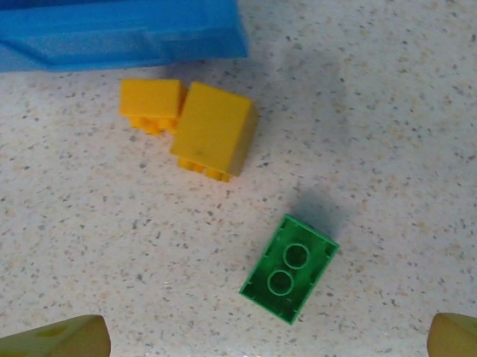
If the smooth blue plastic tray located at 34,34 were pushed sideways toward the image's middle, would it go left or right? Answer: Right
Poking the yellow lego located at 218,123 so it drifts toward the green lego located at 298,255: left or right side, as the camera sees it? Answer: Left
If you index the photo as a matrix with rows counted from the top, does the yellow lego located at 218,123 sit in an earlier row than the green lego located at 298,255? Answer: Yes
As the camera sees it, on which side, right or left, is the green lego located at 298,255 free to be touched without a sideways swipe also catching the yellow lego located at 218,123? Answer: Right
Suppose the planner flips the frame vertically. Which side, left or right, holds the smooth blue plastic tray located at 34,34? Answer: Left
